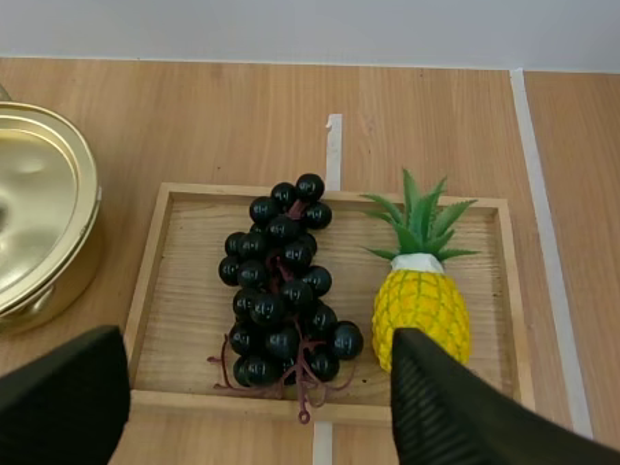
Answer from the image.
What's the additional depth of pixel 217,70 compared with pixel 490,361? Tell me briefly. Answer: Measured from the camera, pixel 217,70 sits behind pixel 490,361 by 0.13 meters.
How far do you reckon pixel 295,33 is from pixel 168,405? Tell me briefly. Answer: The actual distance between pixel 295,33 and pixel 168,405 is close to 0.31 meters.
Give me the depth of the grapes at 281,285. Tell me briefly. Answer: The grapes at 281,285 has a depth from the camera of 0.34 meters.
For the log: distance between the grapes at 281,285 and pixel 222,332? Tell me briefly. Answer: Taking depth into account, the grapes at 281,285 and pixel 222,332 are 0.06 meters apart.
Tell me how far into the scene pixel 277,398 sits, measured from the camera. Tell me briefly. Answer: The depth of pixel 277,398 is 0.34 meters.
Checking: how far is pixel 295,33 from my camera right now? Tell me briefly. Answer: In camera coordinates, pixel 295,33 has a depth of 0.46 meters.
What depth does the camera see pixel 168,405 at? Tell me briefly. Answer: The camera sees pixel 168,405 at a depth of 0.33 meters.
